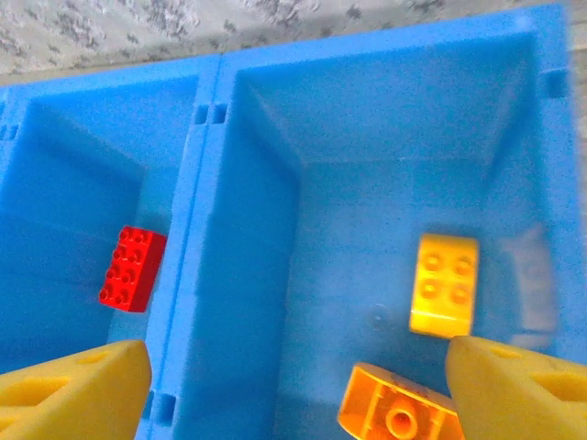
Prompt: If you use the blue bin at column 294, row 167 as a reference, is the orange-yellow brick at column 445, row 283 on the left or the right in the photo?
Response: Right

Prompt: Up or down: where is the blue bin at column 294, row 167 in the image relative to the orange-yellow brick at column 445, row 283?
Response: Up

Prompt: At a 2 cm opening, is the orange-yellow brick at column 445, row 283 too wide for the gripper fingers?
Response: Yes

